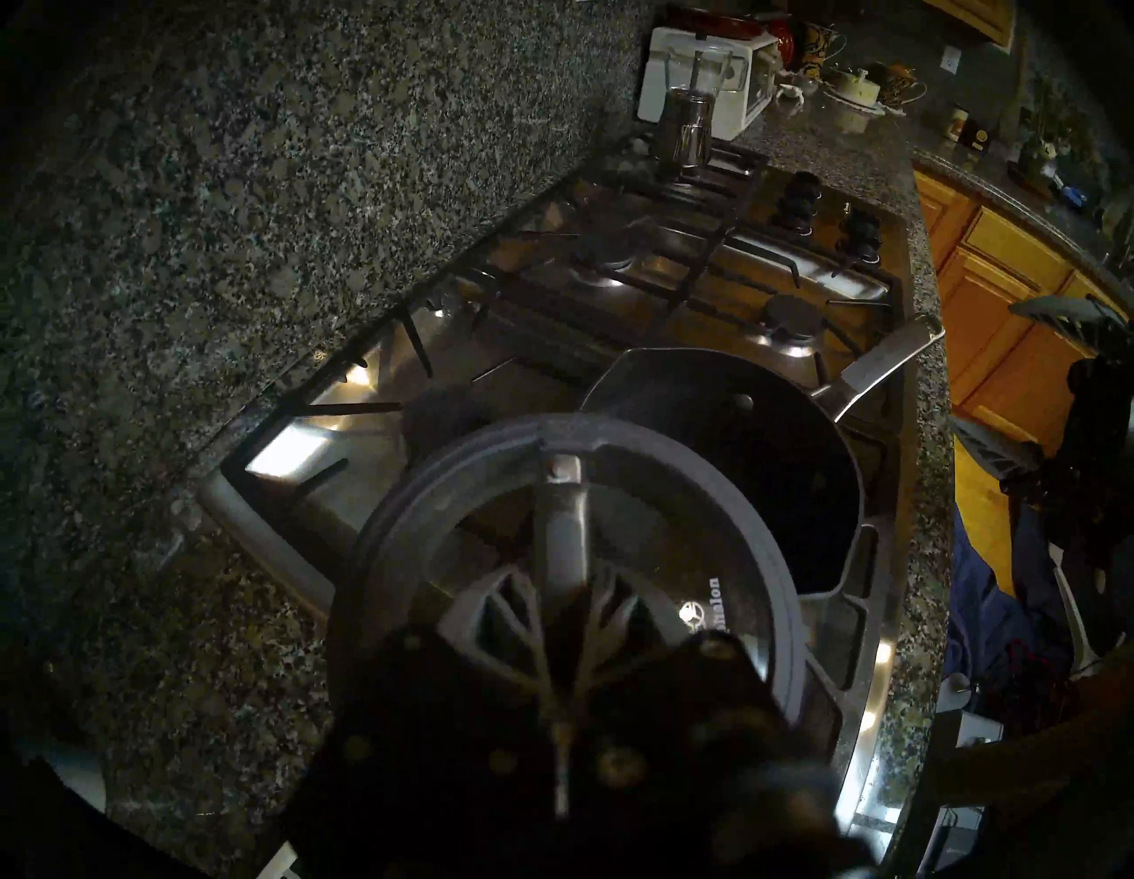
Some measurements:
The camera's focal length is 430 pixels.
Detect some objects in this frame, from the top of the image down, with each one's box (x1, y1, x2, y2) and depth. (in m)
white toaster oven: [637, 27, 782, 140], 0.691 m
gas stove: [202, 135, 917, 825], 0.477 m
wooden cabinet: [915, 171, 978, 270], 1.059 m
wooden cabinet: [938, 246, 1033, 406], 1.163 m
black saucepan: [580, 315, 944, 594], 0.257 m

